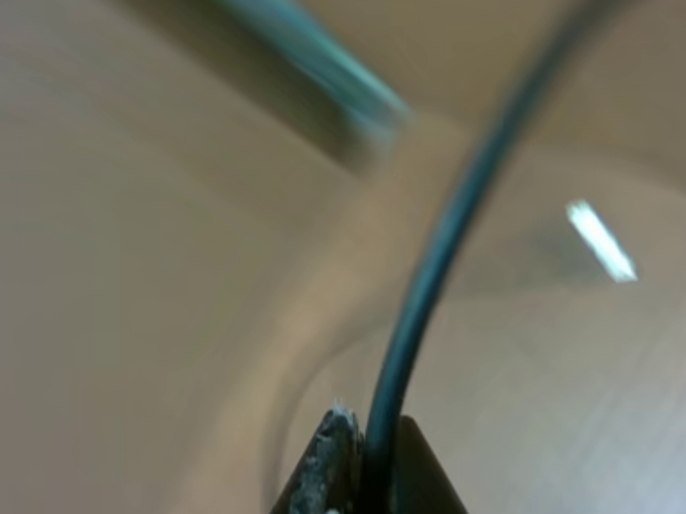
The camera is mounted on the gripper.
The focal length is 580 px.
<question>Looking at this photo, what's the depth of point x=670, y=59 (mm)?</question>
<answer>Looks like 216 millimetres.</answer>
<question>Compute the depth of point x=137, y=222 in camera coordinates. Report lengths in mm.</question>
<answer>It's 393 millimetres away.</answer>
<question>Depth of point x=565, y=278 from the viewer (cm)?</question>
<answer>Its depth is about 33.1 centimetres.</answer>
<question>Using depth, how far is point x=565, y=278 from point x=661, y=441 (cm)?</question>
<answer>Around 10.0 centimetres.</answer>
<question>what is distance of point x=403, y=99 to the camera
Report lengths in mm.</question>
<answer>Roughly 467 millimetres from the viewpoint.</answer>
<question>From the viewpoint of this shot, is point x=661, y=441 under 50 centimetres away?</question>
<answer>yes</answer>
